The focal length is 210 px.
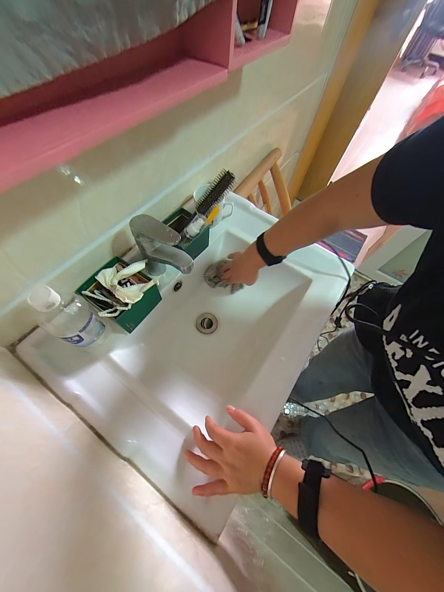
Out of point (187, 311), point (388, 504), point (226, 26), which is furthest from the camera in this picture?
point (187, 311)

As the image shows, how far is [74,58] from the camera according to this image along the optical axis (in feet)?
0.634

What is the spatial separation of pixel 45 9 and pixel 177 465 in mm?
522

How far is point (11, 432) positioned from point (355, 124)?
2.027 metres

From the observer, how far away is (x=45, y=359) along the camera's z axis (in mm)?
378

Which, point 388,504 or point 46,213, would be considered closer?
point 388,504

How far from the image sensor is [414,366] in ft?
0.673

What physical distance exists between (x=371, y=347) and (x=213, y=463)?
39.4 cm

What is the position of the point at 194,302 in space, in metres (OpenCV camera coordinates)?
(-0.078, 0.018, 0.610)

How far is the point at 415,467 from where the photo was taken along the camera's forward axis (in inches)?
16.59

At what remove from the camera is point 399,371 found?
222 mm

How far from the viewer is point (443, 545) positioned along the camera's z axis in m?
0.185

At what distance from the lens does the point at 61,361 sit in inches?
15.14

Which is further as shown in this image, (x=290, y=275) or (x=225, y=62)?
(x=290, y=275)

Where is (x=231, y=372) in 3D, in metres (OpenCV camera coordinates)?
(0.024, 0.186, 0.522)

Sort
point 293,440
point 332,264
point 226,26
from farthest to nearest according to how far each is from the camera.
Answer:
point 293,440 → point 332,264 → point 226,26

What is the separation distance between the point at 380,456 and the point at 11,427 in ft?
2.101

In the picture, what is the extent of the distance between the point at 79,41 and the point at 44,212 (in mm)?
212

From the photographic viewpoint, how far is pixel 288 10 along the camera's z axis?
1.223 ft

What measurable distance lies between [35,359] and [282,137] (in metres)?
1.388

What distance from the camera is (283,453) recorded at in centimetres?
32.3

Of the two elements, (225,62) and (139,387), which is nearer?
(225,62)

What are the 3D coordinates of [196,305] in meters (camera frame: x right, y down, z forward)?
(-0.074, 0.026, 0.610)
